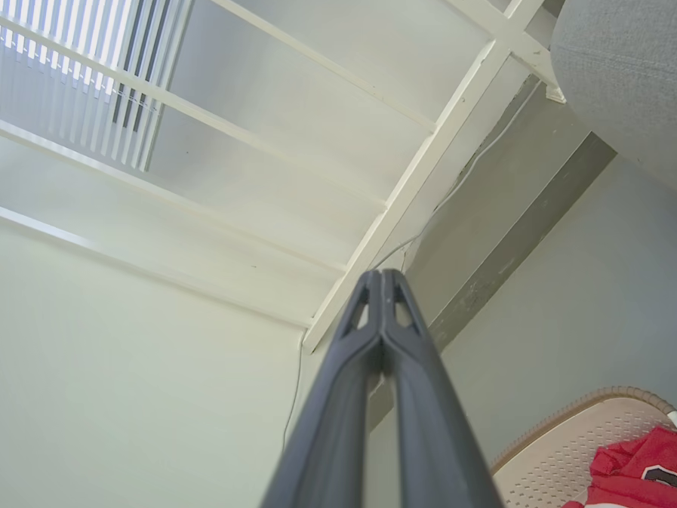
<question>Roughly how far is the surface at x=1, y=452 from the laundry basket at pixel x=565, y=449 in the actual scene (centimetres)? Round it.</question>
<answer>Straight line: 101 cm.</answer>
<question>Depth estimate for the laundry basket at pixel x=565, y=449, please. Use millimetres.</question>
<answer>About 377 mm from the camera.</answer>
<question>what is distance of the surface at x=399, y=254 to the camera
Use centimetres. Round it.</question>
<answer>Around 107 cm.</answer>
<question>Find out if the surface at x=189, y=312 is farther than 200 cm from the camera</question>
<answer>nope</answer>
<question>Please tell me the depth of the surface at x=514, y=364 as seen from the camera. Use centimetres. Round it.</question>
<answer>The camera is 62 cm from the surface at x=514, y=364.</answer>
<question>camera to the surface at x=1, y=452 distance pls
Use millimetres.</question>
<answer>757 mm or so.</answer>
